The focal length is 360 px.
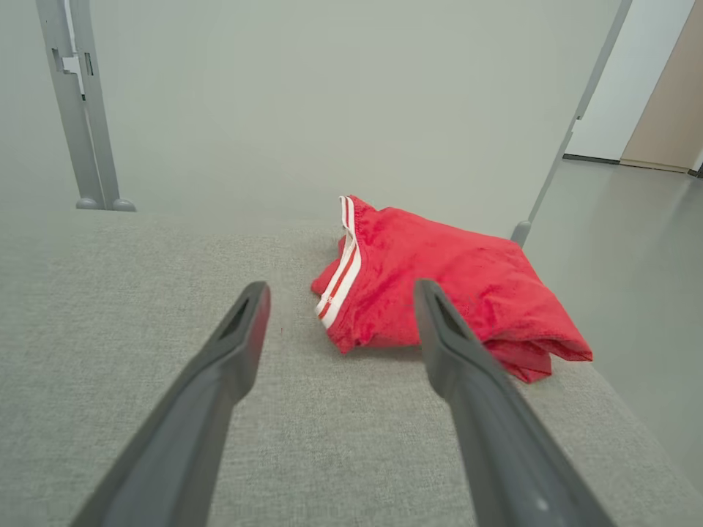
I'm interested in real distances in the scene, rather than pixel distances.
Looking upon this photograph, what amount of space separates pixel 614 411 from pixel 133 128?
0.79 metres

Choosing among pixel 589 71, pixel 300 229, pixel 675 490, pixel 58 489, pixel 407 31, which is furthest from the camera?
pixel 589 71

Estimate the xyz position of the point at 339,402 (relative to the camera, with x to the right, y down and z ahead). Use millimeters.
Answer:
(-8, 89, 232)

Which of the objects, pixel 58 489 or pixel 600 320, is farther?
pixel 600 320

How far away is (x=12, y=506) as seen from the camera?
0.486 ft

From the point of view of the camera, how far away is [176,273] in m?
0.30

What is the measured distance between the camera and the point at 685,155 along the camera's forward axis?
3.20m

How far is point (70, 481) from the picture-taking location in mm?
162

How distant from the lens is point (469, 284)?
0.963ft

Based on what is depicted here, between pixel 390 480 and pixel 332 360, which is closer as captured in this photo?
pixel 390 480

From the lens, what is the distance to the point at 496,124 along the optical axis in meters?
0.80

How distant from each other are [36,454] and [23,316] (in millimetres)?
112

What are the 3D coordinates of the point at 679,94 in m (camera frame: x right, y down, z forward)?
(2.547, -1.318, 2.849)

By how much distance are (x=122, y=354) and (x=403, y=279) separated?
0.21 metres

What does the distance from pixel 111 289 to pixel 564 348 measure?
34.9 cm

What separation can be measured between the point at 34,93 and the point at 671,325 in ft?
6.83

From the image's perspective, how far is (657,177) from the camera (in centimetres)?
328.7

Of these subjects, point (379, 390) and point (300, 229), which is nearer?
point (379, 390)

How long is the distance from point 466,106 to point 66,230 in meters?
0.73

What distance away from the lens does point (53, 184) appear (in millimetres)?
658

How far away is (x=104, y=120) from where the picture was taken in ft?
2.04

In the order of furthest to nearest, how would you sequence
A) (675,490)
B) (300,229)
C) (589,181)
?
1. (589,181)
2. (300,229)
3. (675,490)

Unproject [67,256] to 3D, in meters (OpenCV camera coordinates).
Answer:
(-0.249, -0.006, 0.297)
